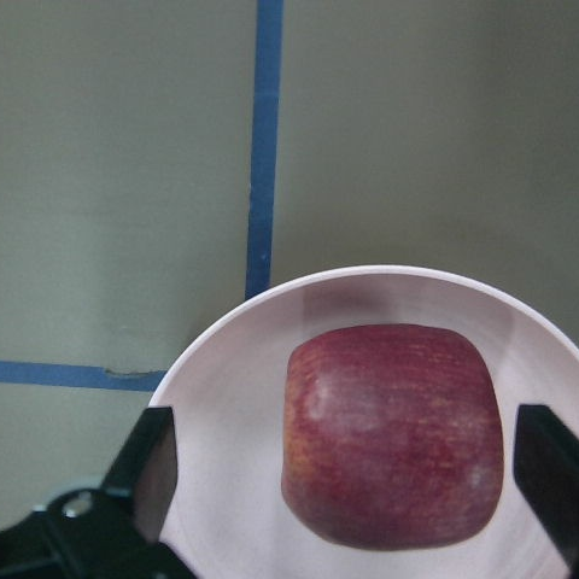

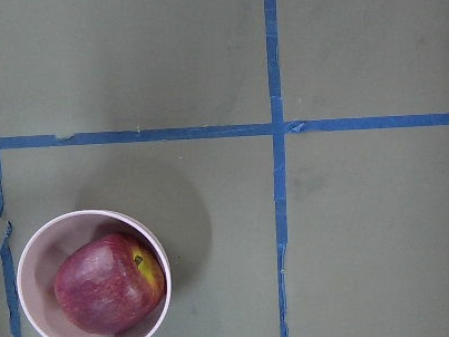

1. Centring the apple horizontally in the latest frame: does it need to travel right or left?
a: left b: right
b
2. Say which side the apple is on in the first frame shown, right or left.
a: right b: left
a
